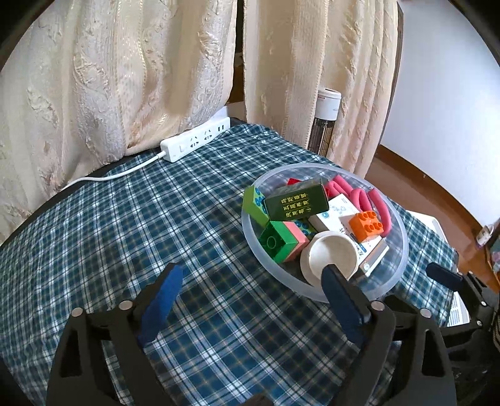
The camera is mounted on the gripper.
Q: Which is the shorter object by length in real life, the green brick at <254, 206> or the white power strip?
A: The green brick
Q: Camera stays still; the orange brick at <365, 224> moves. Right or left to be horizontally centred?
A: Left
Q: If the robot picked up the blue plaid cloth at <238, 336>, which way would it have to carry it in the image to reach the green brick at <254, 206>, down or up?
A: Up
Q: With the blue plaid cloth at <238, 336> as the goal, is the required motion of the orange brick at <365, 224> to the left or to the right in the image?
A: Left
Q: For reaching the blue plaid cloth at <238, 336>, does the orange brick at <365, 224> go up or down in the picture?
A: Down
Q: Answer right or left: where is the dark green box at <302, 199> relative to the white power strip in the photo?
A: Right
